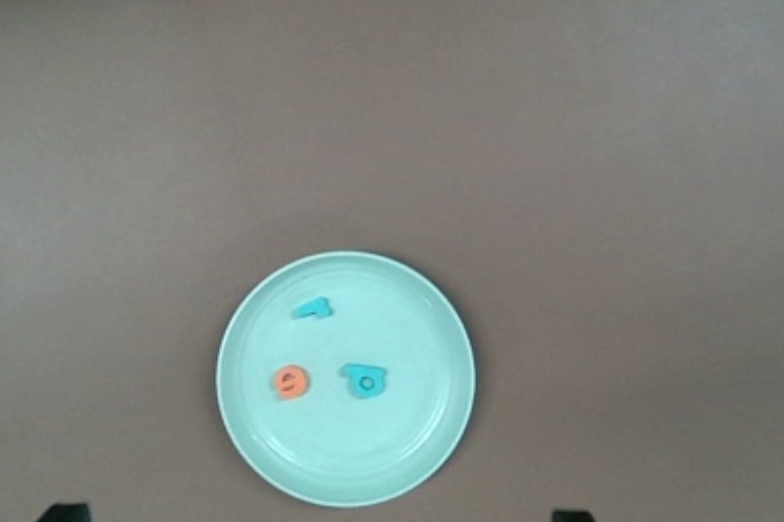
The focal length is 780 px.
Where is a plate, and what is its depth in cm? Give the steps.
Position in the image: (345, 359)
Endpoints: (255, 288), (436, 469)
Size in the image = √((436 - 255)² + (469 - 288)²) = 256 px
Physical size ≈ 20.0 cm
Distance = focal length · physical size / size in the image = 780 · 20.0 / 256 = 60.9 cm
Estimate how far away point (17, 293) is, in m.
0.622
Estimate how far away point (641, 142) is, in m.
0.626
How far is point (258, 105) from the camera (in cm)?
62.0
